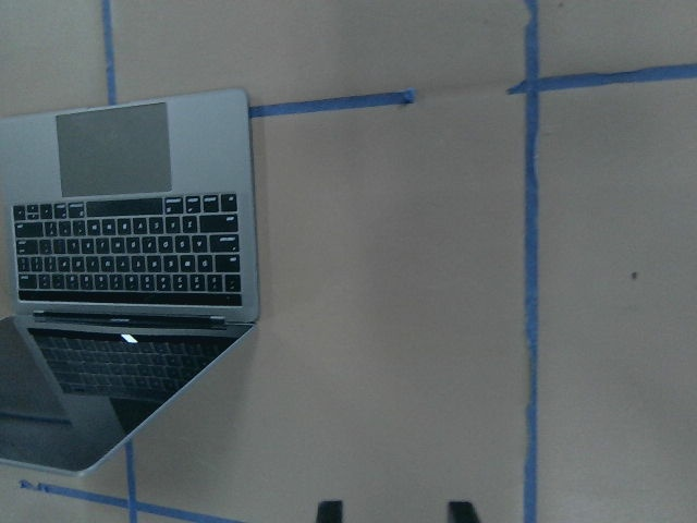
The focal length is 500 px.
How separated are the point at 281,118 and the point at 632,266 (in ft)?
1.014

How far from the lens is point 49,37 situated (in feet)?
1.716

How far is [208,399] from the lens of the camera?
49.2 centimetres

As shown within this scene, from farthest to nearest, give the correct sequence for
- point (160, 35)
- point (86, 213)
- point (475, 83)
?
point (86, 213) → point (160, 35) → point (475, 83)

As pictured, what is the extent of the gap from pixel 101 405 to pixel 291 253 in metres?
0.192

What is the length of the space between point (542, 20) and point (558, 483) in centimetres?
35.8

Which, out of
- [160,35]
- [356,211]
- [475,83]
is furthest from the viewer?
[160,35]

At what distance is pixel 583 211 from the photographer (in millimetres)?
379

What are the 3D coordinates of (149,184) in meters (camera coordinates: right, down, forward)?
(-0.193, -0.073, 0.486)

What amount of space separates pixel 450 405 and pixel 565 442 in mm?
92

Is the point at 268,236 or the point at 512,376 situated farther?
the point at 268,236

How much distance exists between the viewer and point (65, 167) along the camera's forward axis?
1.695 feet

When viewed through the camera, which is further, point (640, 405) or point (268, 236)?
point (268, 236)

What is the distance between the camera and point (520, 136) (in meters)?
0.389

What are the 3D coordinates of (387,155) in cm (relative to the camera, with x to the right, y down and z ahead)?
(3.1, -8.8, 42.2)

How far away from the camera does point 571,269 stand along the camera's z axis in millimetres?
384

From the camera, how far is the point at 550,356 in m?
0.393

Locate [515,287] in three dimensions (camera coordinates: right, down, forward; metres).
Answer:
(0.131, 0.022, 0.397)

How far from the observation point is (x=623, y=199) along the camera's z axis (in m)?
0.370

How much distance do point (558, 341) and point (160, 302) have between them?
36.1cm

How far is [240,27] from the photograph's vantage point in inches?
17.92

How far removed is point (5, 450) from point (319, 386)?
0.236 m
